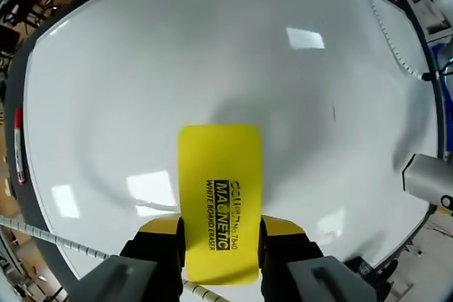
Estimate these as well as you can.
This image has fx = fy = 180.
gripper aperture needed for the yellow eraser at pixel (x=220, y=156)?
Approximately 4.3 centimeters.

